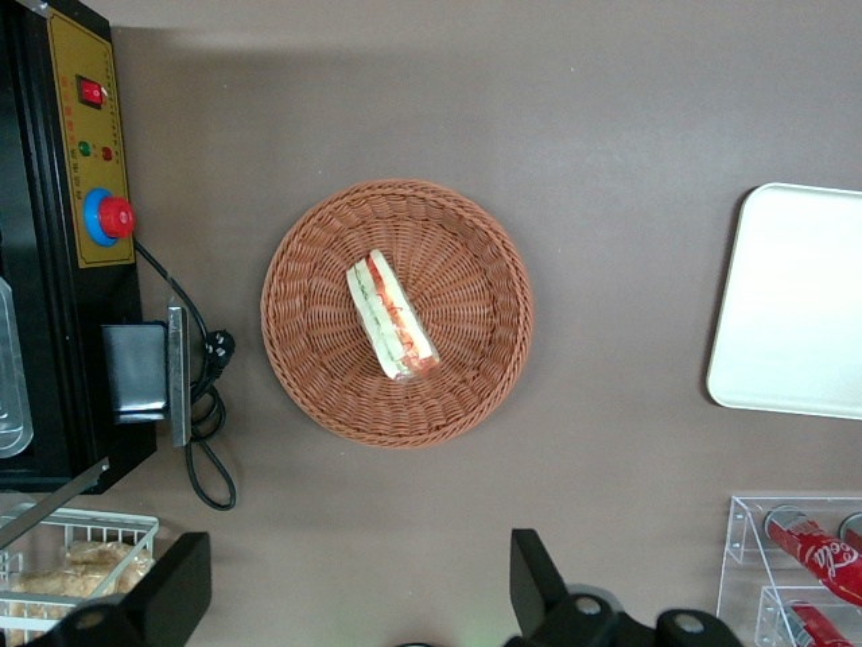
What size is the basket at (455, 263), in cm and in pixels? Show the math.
Actual span ≈ 29.2 cm
Opposite edges: (261, 313), (532, 313)
Span in the image = 532 - 261 = 271 px
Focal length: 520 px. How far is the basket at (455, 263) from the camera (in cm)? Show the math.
Distance from the camera = focal length * actual span / span in the image = 520 * 29.2 / 271 = 56.0 cm
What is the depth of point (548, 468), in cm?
64.9
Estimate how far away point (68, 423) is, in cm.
48.8
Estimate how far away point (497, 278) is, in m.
0.579
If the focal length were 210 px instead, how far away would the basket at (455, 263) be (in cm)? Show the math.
Distance from the camera = focal length * actual span / span in the image = 210 * 29.2 / 271 = 22.6 cm
